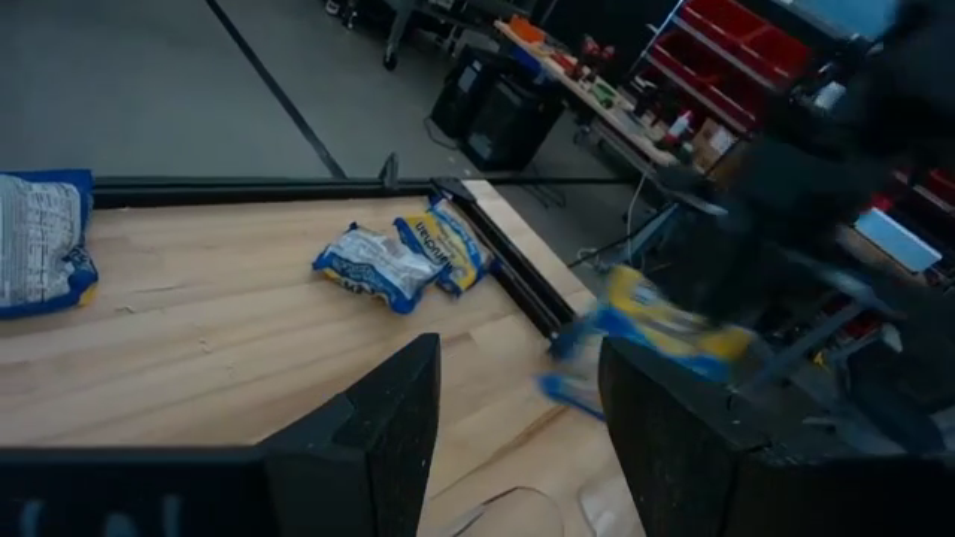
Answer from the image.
How far are the tips of the gripper jaws from the blue packet at (x=48, y=269)?
(A) 92.7 cm
(B) 203.6 cm
(C) 42.2 cm
C
